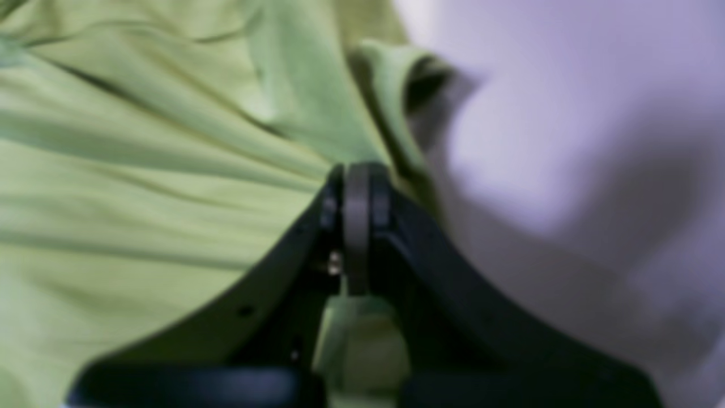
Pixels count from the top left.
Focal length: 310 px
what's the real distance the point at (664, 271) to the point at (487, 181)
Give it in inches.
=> 3
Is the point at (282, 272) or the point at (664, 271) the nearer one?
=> point at (282, 272)
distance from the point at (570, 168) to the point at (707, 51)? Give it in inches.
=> 3
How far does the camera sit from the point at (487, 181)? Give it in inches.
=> 5
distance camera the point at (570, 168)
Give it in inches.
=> 5
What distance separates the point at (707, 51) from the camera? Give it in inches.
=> 5
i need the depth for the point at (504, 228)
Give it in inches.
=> 5
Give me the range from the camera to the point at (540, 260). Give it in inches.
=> 5
